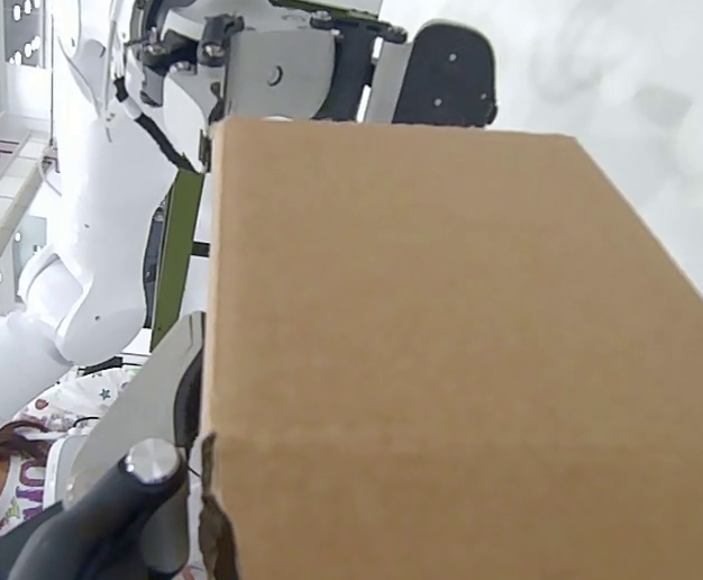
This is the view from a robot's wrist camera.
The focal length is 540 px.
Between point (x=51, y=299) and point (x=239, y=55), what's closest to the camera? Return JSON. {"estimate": "point (x=239, y=55)"}
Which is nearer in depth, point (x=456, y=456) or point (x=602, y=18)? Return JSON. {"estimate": "point (x=456, y=456)"}
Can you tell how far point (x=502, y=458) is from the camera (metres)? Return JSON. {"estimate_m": 0.065}
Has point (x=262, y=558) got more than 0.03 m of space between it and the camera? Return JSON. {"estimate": true}
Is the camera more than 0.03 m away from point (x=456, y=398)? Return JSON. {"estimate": true}
